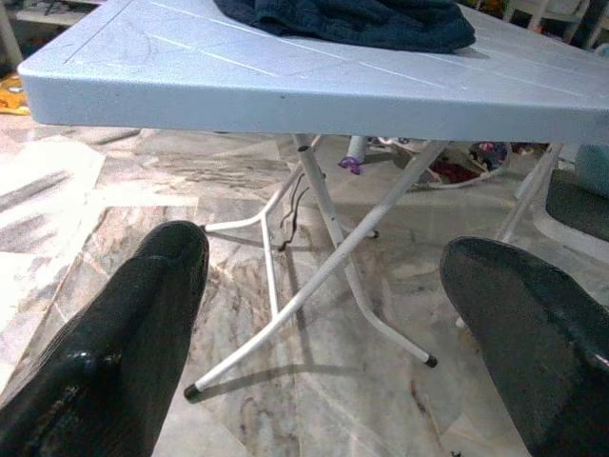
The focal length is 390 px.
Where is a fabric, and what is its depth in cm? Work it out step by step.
Pixel: (430, 26)
Endpoints: (256, 26), (471, 26)
Size in the image = 471 - 256 = 215 px
Physical size ≈ 28.2 cm
Distance from the camera = focal length × physical size / size in the image = 390 × 28.2 / 215 = 51.2 cm
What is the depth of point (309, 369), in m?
0.940
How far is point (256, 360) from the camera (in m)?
0.940
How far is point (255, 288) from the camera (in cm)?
111.4
